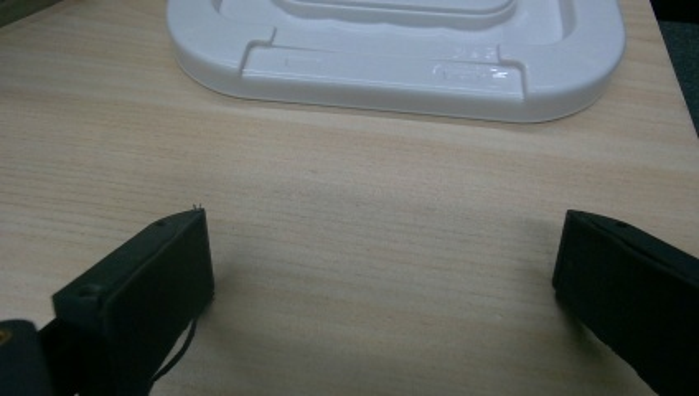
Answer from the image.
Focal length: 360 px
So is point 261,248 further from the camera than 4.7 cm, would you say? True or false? true
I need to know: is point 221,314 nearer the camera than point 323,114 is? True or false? true
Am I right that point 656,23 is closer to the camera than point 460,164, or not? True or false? false
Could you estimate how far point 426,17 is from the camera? 13.5 cm
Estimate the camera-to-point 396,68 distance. 12.2 cm
